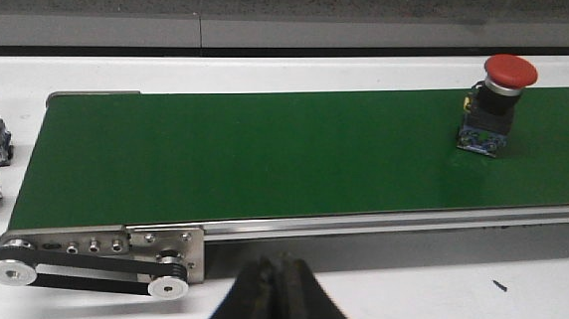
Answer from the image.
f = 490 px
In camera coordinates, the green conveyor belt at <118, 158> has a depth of 15.0 inches.
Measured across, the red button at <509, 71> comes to 1.5 inches.
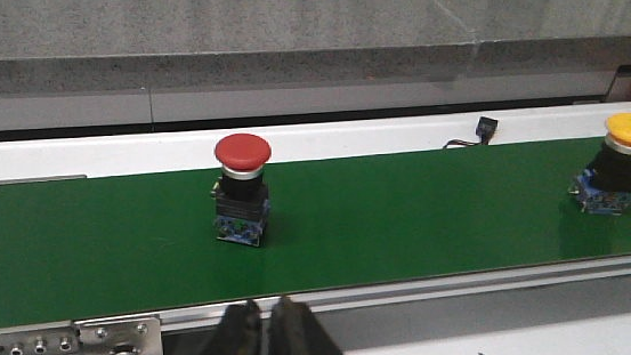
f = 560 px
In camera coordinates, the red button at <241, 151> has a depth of 15.1 inches.
